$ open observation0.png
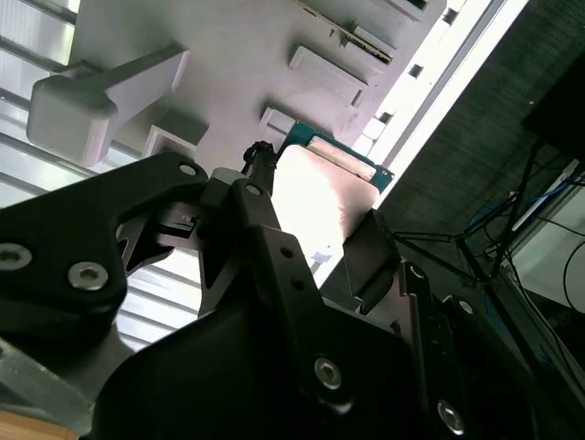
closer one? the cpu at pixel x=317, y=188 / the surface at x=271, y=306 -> Going with the surface at x=271, y=306.
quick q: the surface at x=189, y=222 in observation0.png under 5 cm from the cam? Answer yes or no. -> no
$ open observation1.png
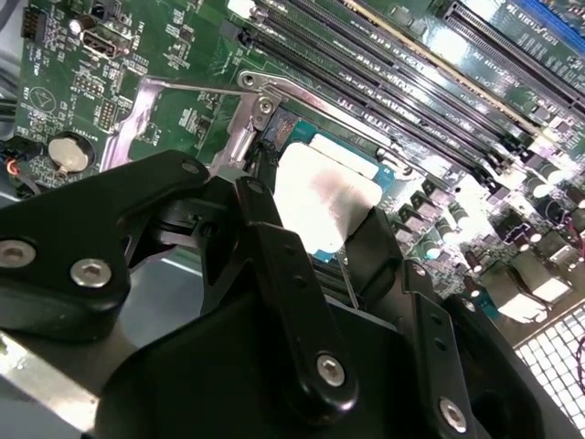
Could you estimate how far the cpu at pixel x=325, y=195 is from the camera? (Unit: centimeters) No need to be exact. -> Somewhere near 15 cm.
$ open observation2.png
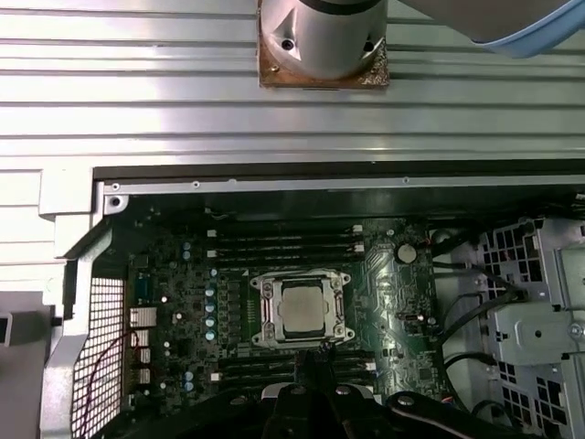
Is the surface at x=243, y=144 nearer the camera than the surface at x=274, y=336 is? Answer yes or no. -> no
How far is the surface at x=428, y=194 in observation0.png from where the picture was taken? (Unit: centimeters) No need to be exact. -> Somewhere near 125 cm.
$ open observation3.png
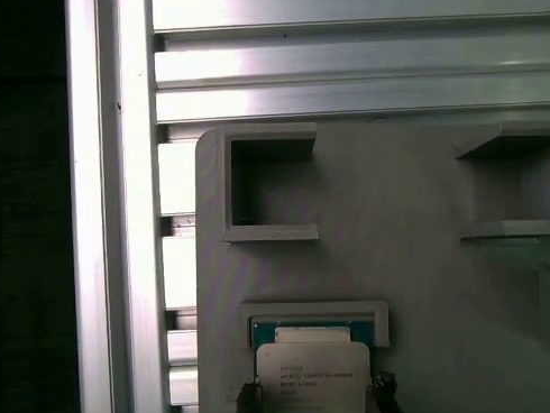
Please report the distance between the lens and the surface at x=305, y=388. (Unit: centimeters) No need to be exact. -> 16 cm.
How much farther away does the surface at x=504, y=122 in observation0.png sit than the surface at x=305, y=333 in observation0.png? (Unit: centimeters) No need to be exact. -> Close to 104 cm.
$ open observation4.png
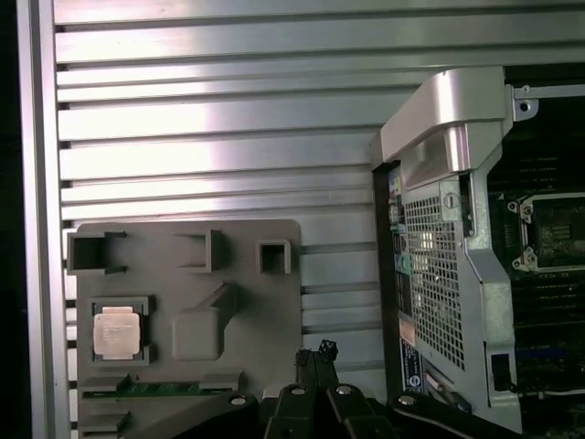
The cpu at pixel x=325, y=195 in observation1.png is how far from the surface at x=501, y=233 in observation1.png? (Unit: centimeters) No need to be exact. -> They're about 12 cm apart.
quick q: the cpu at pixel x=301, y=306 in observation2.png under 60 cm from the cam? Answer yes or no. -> yes
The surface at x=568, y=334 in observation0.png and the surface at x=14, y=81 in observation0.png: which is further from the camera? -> The surface at x=568, y=334 in observation0.png is the more distant one.
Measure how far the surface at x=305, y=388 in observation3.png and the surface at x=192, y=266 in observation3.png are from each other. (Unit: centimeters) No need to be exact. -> They're about 7 cm apart.
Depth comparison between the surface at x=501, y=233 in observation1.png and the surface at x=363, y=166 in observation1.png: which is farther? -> The surface at x=501, y=233 in observation1.png, by depth.
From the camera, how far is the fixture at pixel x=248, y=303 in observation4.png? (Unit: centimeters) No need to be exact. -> Approximately 35 cm.
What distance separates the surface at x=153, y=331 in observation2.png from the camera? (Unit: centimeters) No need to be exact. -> Depth: 35 cm.
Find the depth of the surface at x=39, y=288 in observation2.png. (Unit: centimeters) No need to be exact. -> It's about 37 cm away.
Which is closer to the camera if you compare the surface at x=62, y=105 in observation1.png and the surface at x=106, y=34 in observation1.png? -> The surface at x=106, y=34 in observation1.png is nearer the lens.
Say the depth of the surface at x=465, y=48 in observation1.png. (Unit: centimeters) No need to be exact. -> Its depth is about 16 cm.
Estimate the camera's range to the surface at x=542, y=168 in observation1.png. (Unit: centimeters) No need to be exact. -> It's about 19 cm away.
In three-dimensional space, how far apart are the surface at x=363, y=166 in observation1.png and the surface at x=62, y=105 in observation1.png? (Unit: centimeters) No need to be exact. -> I'd say 15 cm.
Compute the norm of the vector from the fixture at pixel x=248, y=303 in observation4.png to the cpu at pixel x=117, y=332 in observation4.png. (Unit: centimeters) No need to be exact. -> I get 12 cm.
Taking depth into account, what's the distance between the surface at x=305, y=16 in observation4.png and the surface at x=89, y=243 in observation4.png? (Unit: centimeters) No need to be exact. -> It comes to 31 cm.
